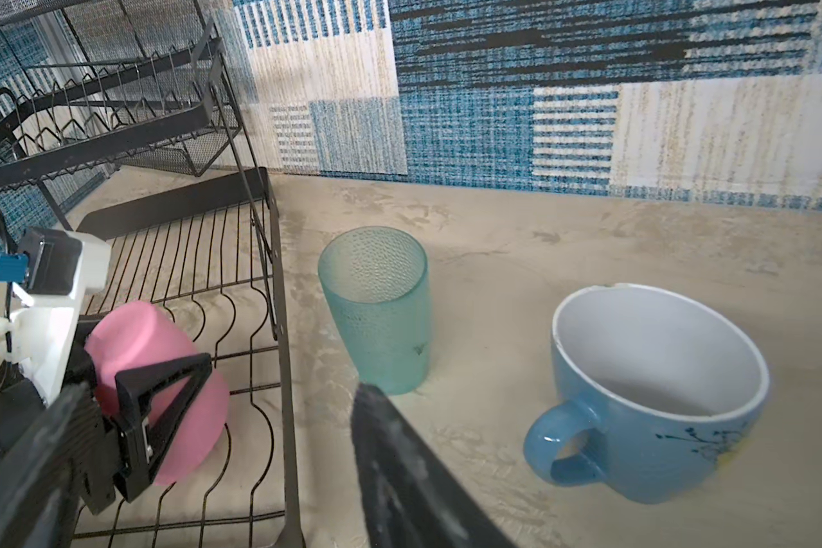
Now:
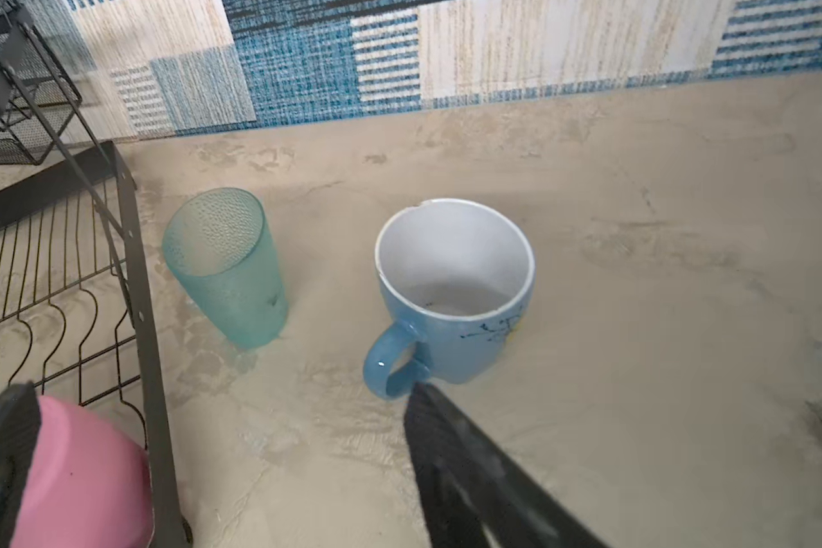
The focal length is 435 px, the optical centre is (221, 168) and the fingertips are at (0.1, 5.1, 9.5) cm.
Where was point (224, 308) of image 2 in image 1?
[370, 341]
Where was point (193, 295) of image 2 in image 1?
[339, 321]
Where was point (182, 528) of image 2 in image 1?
[301, 543]
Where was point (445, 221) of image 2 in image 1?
[645, 310]
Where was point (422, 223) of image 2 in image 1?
[615, 305]
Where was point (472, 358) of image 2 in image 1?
[666, 471]
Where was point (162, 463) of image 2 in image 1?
[289, 477]
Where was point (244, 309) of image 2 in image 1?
[389, 349]
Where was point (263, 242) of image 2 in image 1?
[420, 287]
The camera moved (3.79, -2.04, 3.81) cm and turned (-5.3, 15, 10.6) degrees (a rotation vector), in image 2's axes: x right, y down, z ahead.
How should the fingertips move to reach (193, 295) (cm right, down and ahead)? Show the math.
Match in image 1: (339, 321)
Lens distortion: small
Corrected for the turn = (339, 321) rotated by (5.3, -15, -10.6) degrees = (242, 259)
Parallax in x = 242 − 193 = 49 px
Pixels from centre = 242 − 221 = 21 px
Depth = (focal length × move right − pixels from centre × move ahead) / parallax = (435 × 3.79 − 21 × 3.81) / 49 = (1648.65 − 80.01) / 49 = 1568.64 / 49 = 32.0 cm
Right of the camera ≈ -2.0 cm
Down from the camera ≈ 8.7 cm
Offset = (right, down, depth) − fingertips = (-2.0, 8.7, 32.0) − (0.1, 5.1, 9.5) = (-2.1, 3.6, 22.5) cm
Between the fingers? no
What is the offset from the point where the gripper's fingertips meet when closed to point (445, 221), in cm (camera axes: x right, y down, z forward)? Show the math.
Match in image 1: (645, 310)
Lens distortion: small, but non-square pixels can throw off triangulation
Depth by eye ≈ 29.1 cm
Right of the camera ≈ 15.0 cm
Down from the camera ≈ 3.3 cm
Offset = (right, down, depth) − fingertips = (15.0, 3.3, 29.1) − (0.1, 5.1, 9.5) = (14.9, -1.8, 19.6) cm
Between the fingers? no
